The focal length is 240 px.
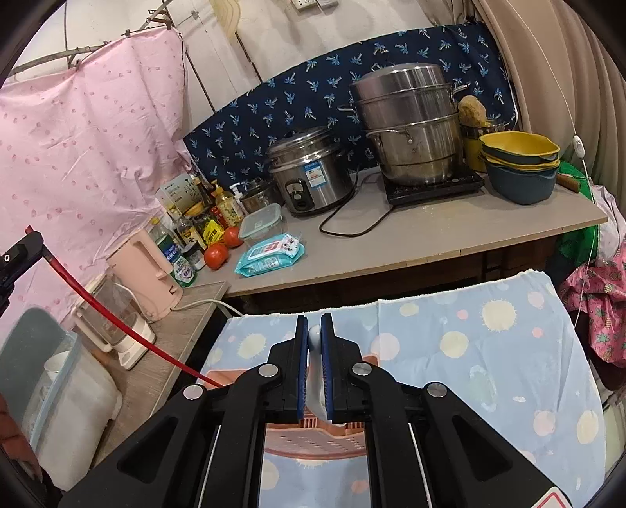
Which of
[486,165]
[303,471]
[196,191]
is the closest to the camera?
[303,471]

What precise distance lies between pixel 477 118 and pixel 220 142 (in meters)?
1.027

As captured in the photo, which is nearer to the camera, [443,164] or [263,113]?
[443,164]

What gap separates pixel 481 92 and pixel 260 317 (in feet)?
3.327

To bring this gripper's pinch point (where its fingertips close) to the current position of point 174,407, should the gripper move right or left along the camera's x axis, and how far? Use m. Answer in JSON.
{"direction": "left", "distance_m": 0.040}

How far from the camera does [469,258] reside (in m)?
0.537

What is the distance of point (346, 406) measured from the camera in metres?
0.061

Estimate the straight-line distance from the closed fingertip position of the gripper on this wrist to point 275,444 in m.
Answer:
0.177

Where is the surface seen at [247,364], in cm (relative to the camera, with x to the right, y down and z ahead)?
(-12.4, 18.7, 40.8)

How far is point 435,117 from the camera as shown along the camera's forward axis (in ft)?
1.464

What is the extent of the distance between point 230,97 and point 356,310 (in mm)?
1088

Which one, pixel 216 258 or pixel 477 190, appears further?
pixel 216 258

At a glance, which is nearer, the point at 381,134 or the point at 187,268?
the point at 381,134

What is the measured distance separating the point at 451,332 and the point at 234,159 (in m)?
1.081

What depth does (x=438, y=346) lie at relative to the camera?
0.307m

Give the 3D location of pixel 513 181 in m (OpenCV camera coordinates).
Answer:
(0.464, -0.190, 0.401)

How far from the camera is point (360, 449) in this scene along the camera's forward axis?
0.706ft

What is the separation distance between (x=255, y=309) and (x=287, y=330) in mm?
221

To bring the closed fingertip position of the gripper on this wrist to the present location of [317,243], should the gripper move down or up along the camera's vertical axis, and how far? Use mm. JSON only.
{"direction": "up", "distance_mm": 88}

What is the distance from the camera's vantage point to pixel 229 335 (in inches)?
19.33

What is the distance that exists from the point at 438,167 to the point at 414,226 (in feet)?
0.594

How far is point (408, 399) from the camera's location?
6.2 centimetres

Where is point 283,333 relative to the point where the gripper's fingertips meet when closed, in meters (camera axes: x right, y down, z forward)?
(-0.061, 0.098, 0.315)

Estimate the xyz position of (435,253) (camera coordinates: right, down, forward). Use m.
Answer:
(0.236, -0.018, 0.435)

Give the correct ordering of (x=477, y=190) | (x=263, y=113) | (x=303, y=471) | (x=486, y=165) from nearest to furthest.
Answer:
1. (x=303, y=471)
2. (x=486, y=165)
3. (x=477, y=190)
4. (x=263, y=113)

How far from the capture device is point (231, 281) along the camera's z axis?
65.0cm

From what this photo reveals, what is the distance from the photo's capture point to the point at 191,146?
38.67 inches
